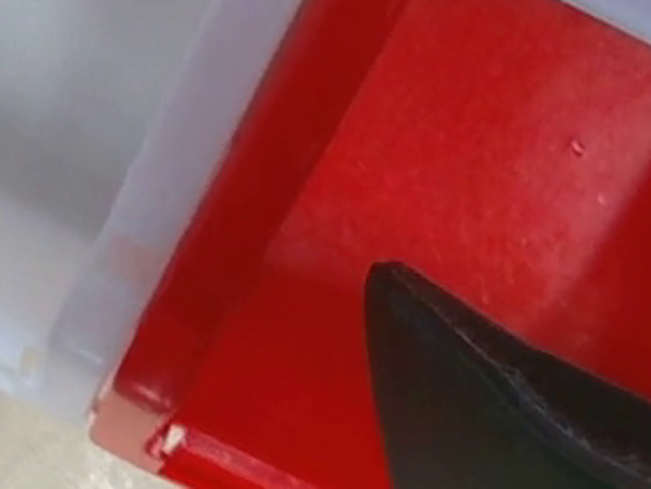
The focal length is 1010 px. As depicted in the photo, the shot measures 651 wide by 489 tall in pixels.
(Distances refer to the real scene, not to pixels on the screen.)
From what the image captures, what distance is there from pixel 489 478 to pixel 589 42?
0.403ft

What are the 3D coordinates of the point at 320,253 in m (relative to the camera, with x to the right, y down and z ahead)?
(-0.002, 0.002, 0.216)

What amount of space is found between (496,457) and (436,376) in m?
0.020

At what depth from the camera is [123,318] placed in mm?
143

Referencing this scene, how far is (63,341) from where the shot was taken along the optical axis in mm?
142

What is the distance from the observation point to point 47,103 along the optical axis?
20.7 cm

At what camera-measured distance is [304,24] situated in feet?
0.430

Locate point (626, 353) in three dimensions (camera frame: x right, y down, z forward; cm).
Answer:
(6.0, 2.2, 22.2)

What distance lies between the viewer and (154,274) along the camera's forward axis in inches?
5.53

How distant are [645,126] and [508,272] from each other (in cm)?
3.9

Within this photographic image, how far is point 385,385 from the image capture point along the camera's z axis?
0.143 metres

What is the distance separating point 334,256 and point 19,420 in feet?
0.280

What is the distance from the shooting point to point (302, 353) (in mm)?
217

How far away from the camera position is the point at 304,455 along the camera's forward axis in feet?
0.617

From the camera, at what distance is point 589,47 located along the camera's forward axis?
7.99 inches

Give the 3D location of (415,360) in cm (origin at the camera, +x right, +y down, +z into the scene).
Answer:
(1.0, 1.4, 12.7)
